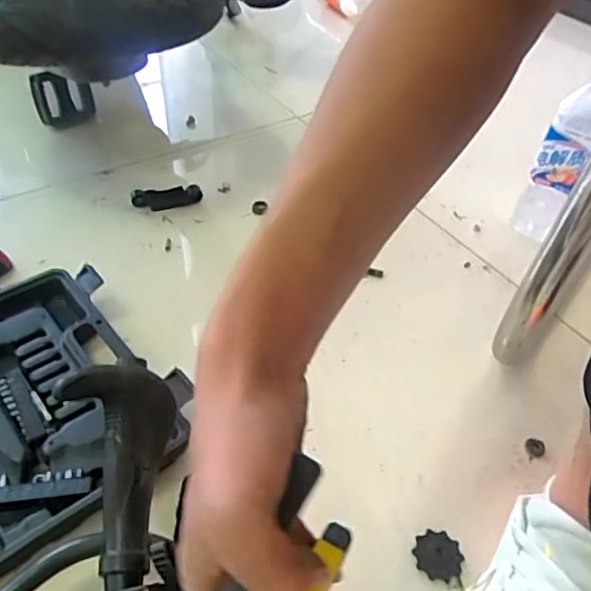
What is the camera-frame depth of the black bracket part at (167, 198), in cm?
69.2
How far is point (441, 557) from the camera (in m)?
0.41
